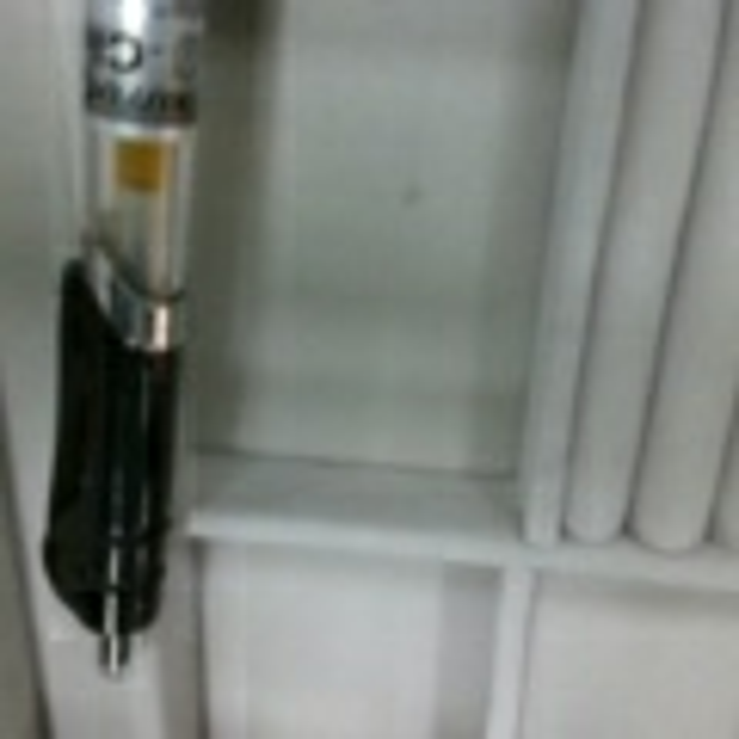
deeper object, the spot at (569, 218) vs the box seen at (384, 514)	The box seen at (384, 514)
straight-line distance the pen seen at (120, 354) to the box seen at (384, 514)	4 cm
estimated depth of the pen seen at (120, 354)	11 cm
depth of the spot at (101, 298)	10 cm
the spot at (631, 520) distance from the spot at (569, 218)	4 cm
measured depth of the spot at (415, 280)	13 cm
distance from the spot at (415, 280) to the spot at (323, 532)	4 cm
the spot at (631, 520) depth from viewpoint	13 cm
